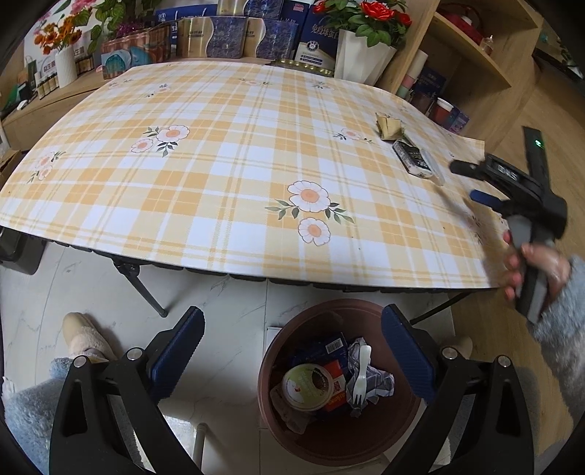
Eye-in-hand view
Given pixel [286, 236] and pixel [416, 386], the farther one from the lens is pixel [286, 236].
The segment joining pixel [257, 403] and pixel [332, 430] has a length of 26.1 centimeters.
Seen from the camera, pixel [257, 403] lies further off than pixel [397, 242] by about 28.2 centimeters.
Ranking pixel [468, 207] and pixel [218, 335] by depth, the farther comes out as pixel [218, 335].
Pixel [332, 430] lies at roughly 29.3 centimeters from the camera.
